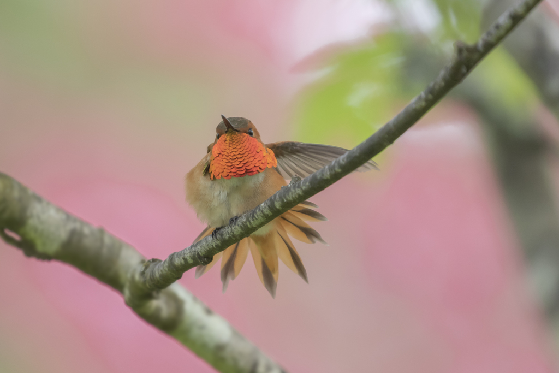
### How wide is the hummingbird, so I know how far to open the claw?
6.9 cm.

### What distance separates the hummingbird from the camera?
24.5 cm.

